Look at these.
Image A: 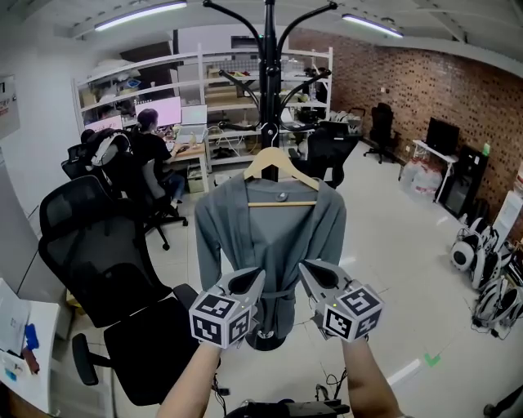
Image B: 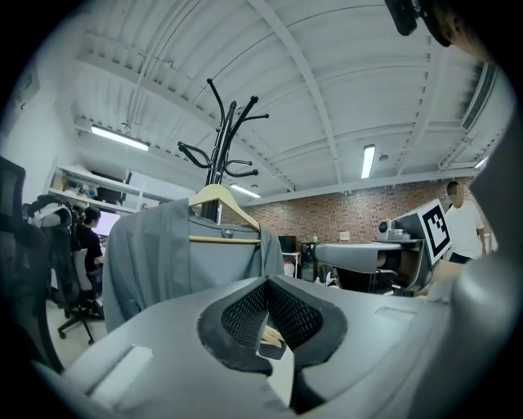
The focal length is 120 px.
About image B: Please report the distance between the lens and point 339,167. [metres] 2.56 m
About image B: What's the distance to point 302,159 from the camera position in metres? 2.53 m
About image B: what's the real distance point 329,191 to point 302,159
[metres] 1.37 m
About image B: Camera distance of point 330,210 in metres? 3.16 m
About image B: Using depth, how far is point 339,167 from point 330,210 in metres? 1.19 m
